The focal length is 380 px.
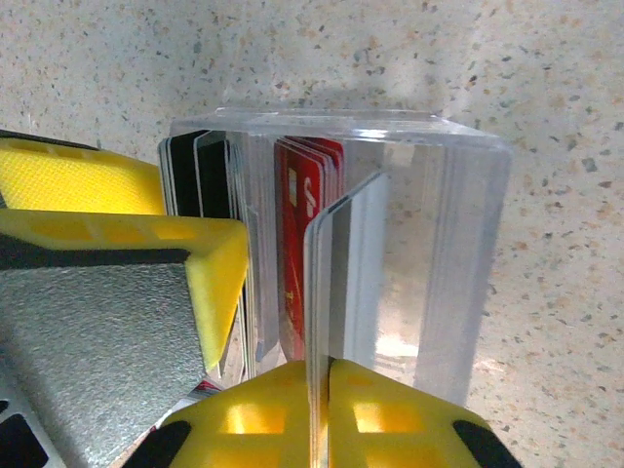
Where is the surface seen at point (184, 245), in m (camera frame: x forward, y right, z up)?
(0.085, -0.029, -0.002)

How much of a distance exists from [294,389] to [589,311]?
0.373 ft

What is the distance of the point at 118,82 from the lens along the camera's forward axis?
0.187m

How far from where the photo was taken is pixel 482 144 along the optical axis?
126mm

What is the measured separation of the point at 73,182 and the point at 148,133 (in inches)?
2.99

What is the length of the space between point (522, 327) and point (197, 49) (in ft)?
0.567

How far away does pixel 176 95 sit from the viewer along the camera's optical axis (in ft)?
0.573

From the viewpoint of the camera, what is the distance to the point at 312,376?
81mm

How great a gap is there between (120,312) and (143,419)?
0.032m

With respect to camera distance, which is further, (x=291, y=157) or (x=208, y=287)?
(x=291, y=157)

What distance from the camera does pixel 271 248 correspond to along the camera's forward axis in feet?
0.421

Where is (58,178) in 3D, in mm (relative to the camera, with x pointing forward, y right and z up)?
(119, -80, 19)

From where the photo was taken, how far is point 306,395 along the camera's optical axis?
0.073m

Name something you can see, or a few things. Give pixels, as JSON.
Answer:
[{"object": "clear acrylic card stand", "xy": [458, 244]}]

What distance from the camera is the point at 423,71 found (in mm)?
129

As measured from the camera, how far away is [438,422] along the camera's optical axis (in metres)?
0.062

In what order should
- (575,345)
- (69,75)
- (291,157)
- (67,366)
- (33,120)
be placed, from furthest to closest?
(33,120) → (69,75) → (575,345) → (291,157) → (67,366)

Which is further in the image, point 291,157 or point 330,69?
point 330,69
